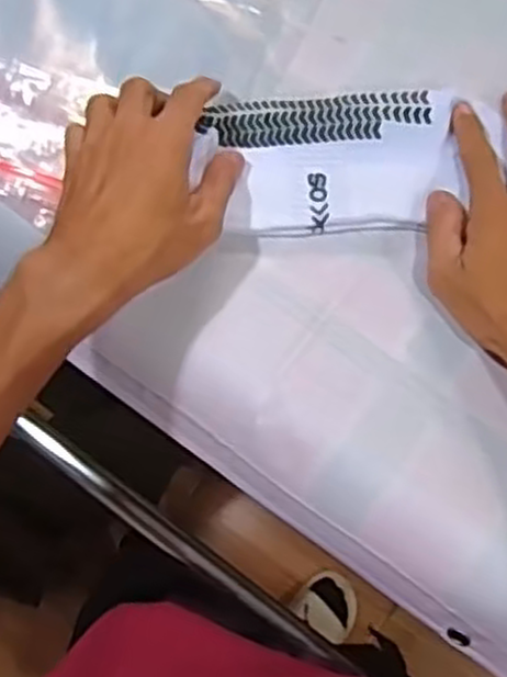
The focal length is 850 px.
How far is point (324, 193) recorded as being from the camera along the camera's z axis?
0.52 meters

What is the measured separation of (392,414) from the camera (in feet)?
1.59

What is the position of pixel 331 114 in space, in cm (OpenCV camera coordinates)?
(5.1, -14.3, 53.8)

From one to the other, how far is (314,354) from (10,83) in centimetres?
25.6

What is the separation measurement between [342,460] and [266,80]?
25.1 centimetres

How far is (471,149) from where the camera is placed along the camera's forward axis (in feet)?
1.67

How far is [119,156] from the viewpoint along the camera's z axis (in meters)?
0.46

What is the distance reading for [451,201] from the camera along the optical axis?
0.51 m

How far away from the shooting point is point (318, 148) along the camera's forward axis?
0.53 meters

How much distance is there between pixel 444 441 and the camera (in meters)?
0.48

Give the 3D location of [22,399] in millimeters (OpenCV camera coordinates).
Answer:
(-120, 32, 447)

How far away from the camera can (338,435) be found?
480mm

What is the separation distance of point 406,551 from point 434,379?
99 mm

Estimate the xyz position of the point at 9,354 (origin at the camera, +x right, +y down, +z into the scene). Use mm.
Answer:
(-122, 8, 429)

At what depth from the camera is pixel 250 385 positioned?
1.604 feet
